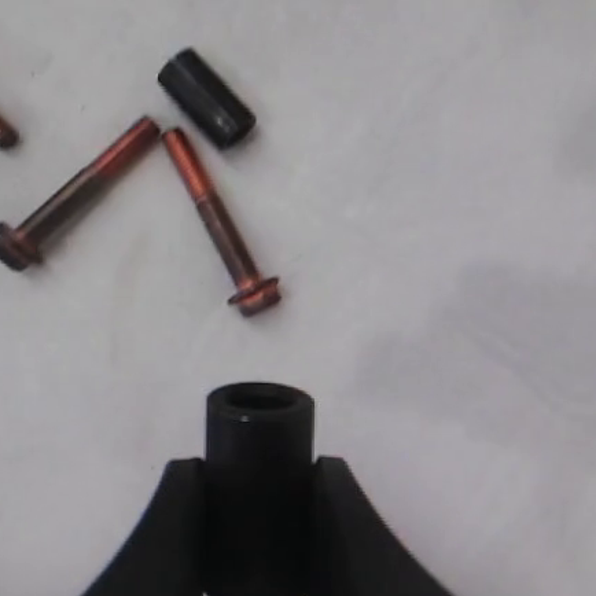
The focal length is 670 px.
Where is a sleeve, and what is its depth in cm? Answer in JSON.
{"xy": [260, 500], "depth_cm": 10.4}
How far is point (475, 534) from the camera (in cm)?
25.0
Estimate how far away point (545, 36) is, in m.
0.238
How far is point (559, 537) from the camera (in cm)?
24.8
